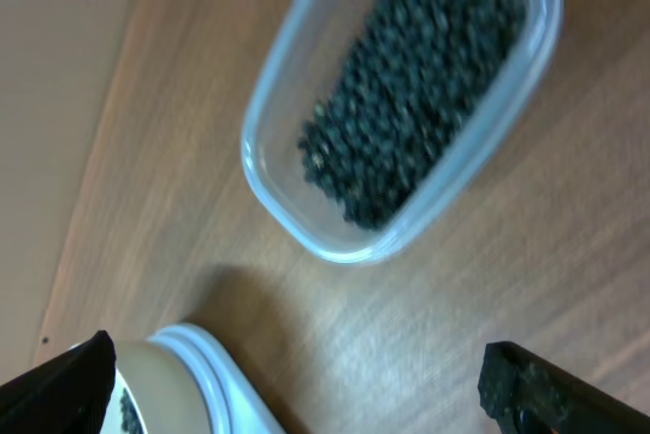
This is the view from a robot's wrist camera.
hand-frame displacement to the bowl at pixel (x=323, y=25): right: 0 inches; up: 3 inches; forward: 6 inches
